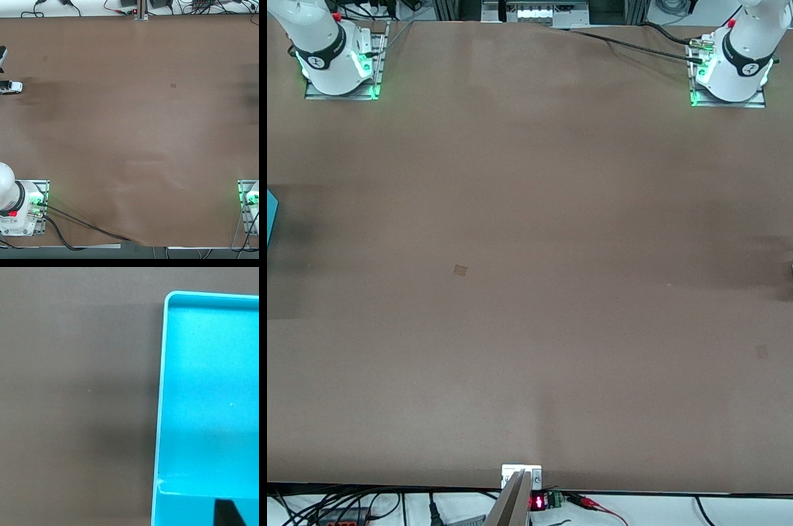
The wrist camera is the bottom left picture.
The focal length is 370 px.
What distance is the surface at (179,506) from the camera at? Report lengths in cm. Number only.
56.1

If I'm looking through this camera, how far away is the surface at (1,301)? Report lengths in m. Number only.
0.538

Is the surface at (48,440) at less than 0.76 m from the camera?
yep

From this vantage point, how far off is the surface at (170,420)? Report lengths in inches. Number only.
22.5

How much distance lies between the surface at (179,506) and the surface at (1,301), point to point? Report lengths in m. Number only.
0.400

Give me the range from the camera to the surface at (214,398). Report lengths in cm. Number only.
56.3

